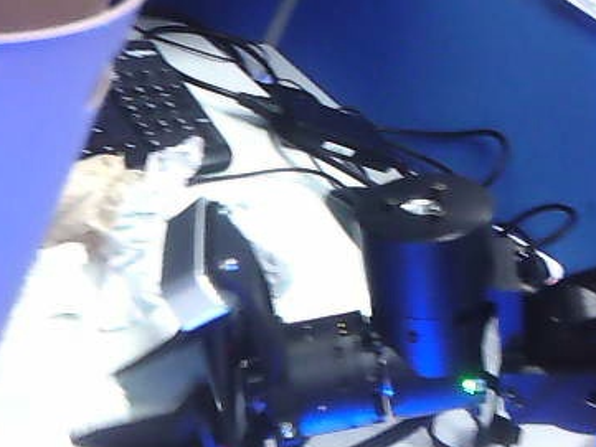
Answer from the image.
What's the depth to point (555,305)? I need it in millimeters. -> 340
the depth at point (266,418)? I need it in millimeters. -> 360
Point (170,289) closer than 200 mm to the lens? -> No
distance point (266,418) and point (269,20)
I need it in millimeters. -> 717
